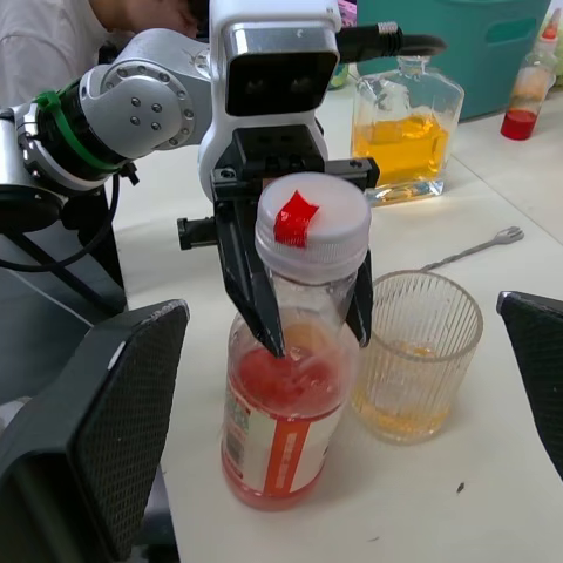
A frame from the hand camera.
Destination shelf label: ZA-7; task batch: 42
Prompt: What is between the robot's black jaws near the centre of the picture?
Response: It is a clear bottle containing a pinkish-red liquid.

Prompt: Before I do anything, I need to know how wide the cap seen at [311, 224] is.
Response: That'd be about 3.7 cm.

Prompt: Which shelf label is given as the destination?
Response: ZA-7

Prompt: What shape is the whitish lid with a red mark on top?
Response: The lid is round, like a short cylinder.

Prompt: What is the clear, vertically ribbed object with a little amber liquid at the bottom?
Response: It is a drinking glass.

